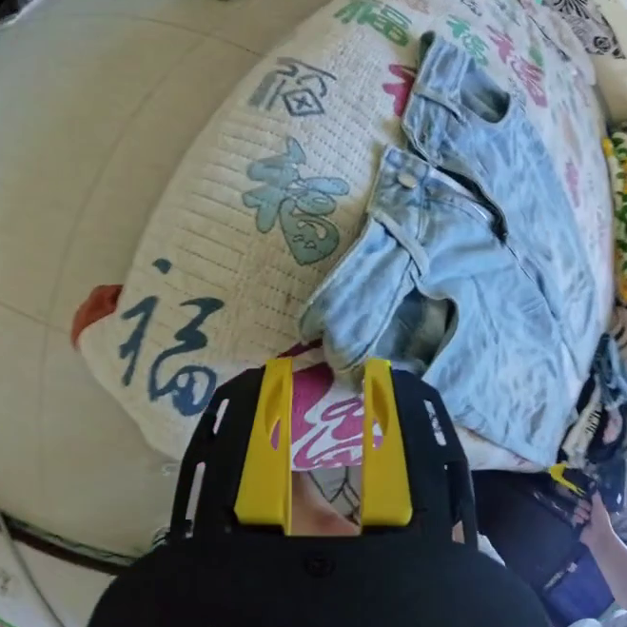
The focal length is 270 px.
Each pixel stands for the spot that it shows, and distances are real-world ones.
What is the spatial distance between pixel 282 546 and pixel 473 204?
0.918ft

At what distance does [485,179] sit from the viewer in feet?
0.761

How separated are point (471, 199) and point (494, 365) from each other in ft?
0.686

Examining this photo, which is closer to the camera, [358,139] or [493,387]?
[358,139]

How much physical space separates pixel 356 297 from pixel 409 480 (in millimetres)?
117

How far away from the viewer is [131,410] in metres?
0.169

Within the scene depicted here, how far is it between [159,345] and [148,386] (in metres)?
0.031

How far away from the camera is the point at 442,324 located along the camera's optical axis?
193mm

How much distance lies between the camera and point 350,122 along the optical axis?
18.2cm

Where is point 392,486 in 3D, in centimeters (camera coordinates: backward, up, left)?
(-6.0, -4.6, -2.1)

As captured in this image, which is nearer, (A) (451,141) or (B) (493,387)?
(A) (451,141)

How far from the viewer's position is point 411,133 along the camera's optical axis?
0.198 metres

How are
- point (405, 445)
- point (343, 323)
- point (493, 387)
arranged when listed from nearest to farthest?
point (405, 445)
point (343, 323)
point (493, 387)

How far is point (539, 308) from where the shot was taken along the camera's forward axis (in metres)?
0.297

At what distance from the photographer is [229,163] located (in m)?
0.163

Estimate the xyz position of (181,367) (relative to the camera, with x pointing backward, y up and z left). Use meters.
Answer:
(-0.159, -0.033, 0.087)

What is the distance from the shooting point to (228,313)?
16.5 centimetres

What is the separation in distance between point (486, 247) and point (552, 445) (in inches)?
31.69

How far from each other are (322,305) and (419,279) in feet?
0.242

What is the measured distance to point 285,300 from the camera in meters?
0.178

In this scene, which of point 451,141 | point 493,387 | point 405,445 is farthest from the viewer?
point 493,387

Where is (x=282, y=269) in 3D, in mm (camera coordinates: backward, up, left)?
(-175, 29, 21)
